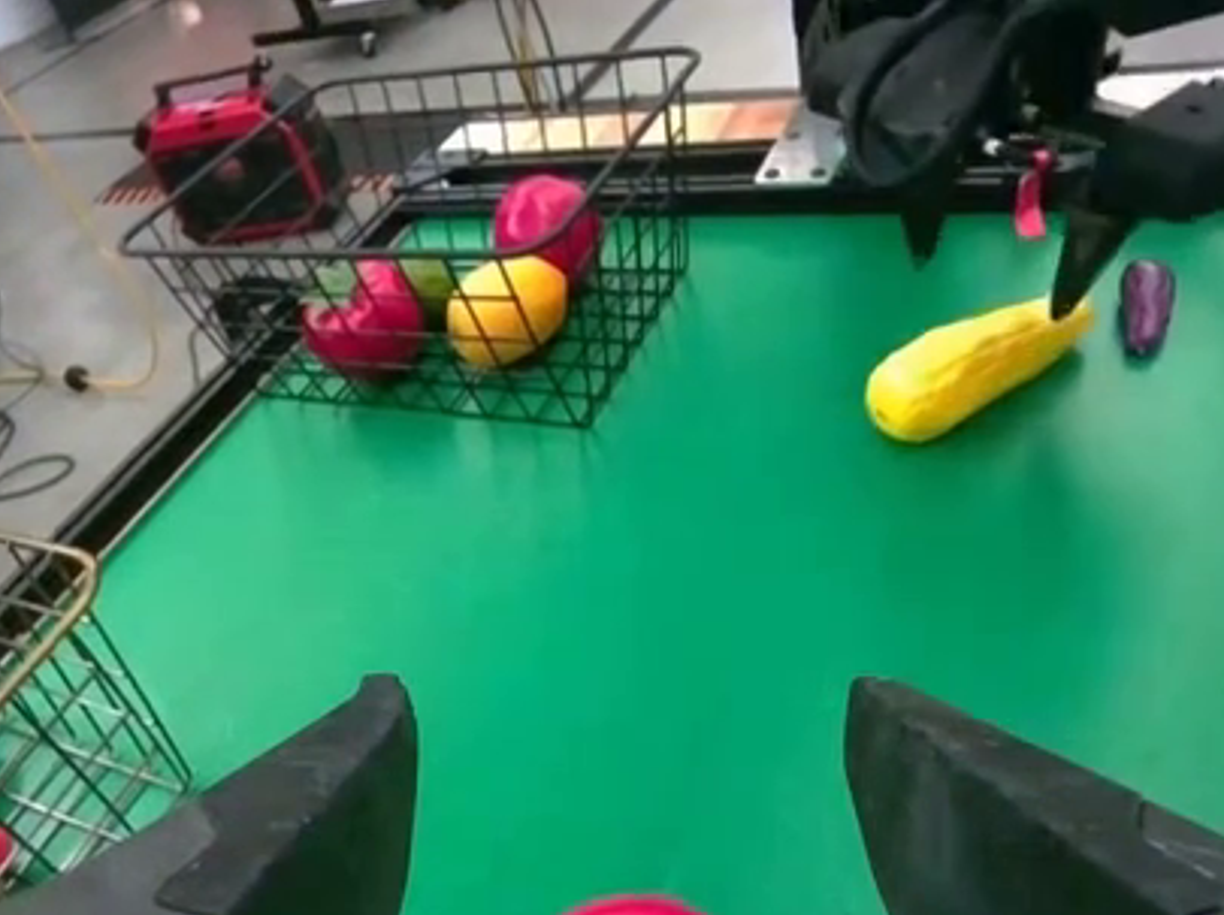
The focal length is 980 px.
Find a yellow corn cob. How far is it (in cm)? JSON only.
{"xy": [971, 363], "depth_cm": 43.3}
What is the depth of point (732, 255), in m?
0.598
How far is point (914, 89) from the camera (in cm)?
35.0
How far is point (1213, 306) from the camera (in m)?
0.460
